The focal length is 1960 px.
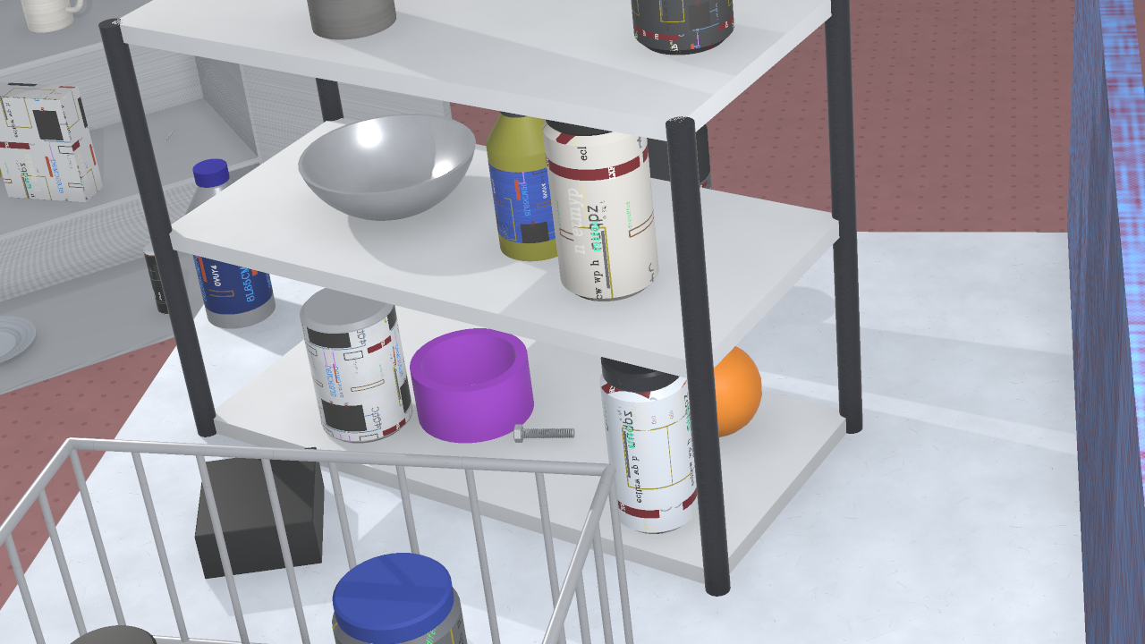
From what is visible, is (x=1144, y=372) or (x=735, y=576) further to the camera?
(x=735, y=576)

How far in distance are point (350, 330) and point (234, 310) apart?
11.18 inches

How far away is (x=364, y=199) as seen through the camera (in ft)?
4.749

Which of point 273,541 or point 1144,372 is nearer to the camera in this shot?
point 1144,372

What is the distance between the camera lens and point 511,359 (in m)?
1.577

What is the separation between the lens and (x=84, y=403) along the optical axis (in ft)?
11.185

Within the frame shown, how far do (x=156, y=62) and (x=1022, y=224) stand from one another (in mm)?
1639

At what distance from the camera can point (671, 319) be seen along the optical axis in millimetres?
1330

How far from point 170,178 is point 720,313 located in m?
2.292

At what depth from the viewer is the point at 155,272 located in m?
3.575

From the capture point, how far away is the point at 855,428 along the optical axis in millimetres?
1518

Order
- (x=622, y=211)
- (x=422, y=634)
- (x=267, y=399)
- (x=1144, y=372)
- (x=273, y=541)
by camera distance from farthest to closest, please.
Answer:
(x=267, y=399) → (x=273, y=541) → (x=622, y=211) → (x=422, y=634) → (x=1144, y=372)

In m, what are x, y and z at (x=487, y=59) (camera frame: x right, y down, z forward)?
(-0.056, -0.175, 1.303)

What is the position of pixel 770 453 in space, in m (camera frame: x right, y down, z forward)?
(0.150, 0.100, 1.484)

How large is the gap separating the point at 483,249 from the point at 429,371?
172 mm

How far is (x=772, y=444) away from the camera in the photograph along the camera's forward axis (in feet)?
4.900

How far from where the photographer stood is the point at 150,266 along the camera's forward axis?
3.571m
